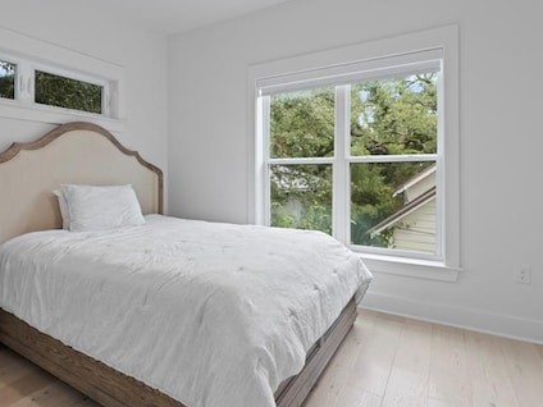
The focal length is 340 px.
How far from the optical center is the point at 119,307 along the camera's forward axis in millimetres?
1489

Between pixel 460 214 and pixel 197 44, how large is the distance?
2.87 m

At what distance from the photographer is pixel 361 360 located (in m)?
2.09

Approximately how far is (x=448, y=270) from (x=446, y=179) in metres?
0.64

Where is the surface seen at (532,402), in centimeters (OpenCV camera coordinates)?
(119, 91, 177)

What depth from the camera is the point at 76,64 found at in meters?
2.75

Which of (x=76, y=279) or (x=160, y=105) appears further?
(x=160, y=105)

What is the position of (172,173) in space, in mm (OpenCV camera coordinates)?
(-1118, -344, 3739)

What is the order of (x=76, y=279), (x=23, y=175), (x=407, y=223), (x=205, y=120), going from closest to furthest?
1. (x=76, y=279)
2. (x=23, y=175)
3. (x=407, y=223)
4. (x=205, y=120)

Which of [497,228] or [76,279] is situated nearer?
[76,279]

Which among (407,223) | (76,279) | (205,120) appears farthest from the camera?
(205,120)

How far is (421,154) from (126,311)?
231 cm

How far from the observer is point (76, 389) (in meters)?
1.71

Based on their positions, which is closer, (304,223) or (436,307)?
(436,307)

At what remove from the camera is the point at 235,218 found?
337cm

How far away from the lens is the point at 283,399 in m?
1.41

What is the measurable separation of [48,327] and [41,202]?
112 centimetres

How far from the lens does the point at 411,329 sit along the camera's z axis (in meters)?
2.52

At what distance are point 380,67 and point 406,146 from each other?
2.12ft

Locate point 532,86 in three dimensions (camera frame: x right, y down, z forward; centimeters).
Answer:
(163, -75, 226)

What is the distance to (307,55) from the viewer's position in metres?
2.89

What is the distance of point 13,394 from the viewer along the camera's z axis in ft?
5.44

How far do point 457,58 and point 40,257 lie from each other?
2.95m
